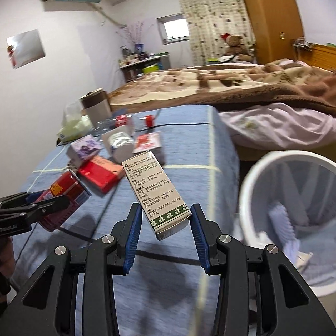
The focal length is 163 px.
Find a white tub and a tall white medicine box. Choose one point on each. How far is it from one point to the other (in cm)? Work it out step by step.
White tub: pixel (120, 146), depth ≈ 29.9 cm
Tall white medicine box: pixel (154, 194), depth ≈ 12.1 cm
Gap across the image ≈ 9.6 cm
Depth gap = 29.9 - 12.1 = 17.8 cm
Straight-line distance = √(gap across the image² + depth gap²) = √(9.6² + 17.8²) = 20.2 cm
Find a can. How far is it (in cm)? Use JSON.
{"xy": [65, 196], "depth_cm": 17.3}
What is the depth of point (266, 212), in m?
0.239
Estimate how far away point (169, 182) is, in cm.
12.7
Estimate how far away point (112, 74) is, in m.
2.067
